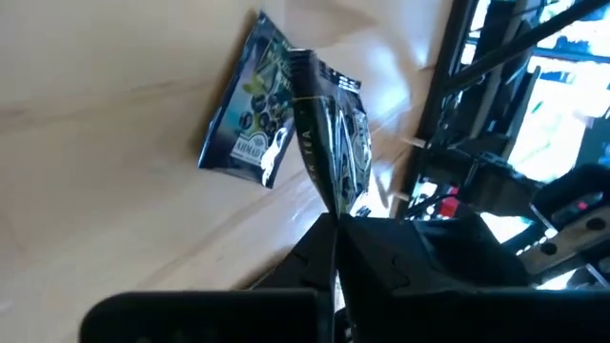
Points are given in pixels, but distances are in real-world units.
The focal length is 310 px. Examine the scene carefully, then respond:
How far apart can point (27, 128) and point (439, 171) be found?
518 millimetres

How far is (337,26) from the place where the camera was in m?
0.191

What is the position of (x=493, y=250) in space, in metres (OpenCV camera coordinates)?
(0.087, 0.037, 0.147)

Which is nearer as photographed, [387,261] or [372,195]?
[387,261]

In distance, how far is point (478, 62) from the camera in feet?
1.355

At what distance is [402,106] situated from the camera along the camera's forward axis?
0.380 meters

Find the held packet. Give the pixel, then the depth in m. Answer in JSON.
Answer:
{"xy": [328, 143], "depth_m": 0.106}

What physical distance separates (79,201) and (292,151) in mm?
120

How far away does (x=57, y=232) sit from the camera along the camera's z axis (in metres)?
0.095

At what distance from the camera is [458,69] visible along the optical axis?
444 millimetres

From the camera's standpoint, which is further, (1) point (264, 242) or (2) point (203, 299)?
(1) point (264, 242)

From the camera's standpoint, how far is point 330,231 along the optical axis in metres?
0.088

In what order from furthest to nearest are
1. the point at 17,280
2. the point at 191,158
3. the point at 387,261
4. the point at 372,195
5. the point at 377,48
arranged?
the point at 372,195
the point at 377,48
the point at 191,158
the point at 17,280
the point at 387,261

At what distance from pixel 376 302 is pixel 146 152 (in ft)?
0.305

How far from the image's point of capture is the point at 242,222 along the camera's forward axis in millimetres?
180

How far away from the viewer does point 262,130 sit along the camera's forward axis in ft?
0.505

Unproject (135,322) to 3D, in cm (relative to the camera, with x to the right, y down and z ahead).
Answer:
(-2.0, 1.7, 3.5)

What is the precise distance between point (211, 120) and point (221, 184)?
0.035 metres
